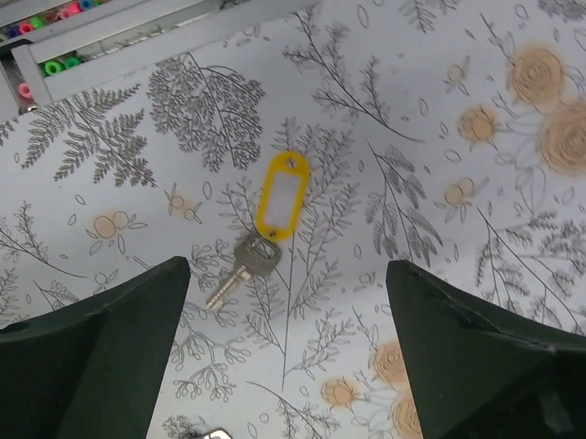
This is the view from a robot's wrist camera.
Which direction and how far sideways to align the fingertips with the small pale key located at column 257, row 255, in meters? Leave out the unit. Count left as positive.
+0.017

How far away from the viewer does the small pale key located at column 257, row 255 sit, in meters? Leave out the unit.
0.200

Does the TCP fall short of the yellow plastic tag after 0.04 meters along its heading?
yes

